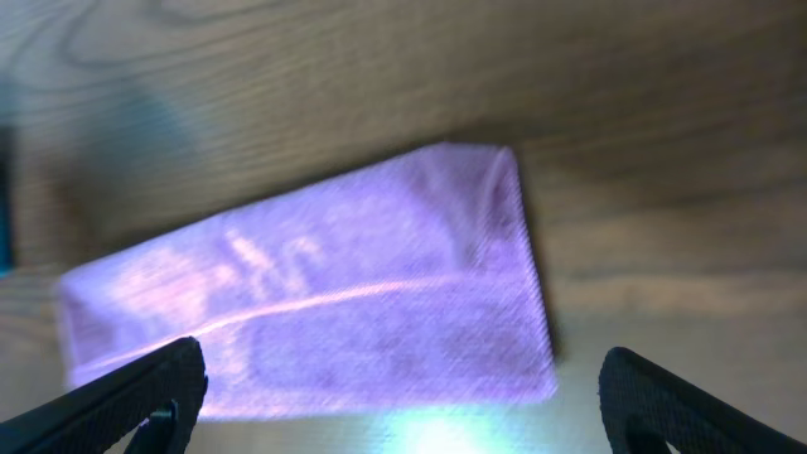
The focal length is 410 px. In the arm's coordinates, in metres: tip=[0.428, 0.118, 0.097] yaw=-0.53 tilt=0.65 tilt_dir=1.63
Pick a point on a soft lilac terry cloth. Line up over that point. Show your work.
Soft lilac terry cloth: at (351, 294)
Spot straight below the gripper: (485, 322)
Error right in the picture ≈ -0.071 m
Error up in the picture ≈ 0.010 m
Picture right, in the arm's axes = (cos(yaw), sin(yaw)) = (cos(-0.53), sin(-0.53)) = (0.863, -0.506)
Picture up, in the arm's axes = (-sin(yaw), cos(yaw)) = (0.506, 0.863)
Move = error right * picture right + error up * picture up = -0.071 * (0.863, -0.506) + 0.010 * (0.506, 0.863) = (-0.056, 0.045) m
Goal = tip + move = (0.428, 0.118) + (-0.056, 0.045) = (0.372, 0.163) m
Distance to move = sqrt((-0.056)^2 + 0.045^2) = 0.072 m
Lined up before the move (within 0.02 m)? 0.072 >= 0.02, so no
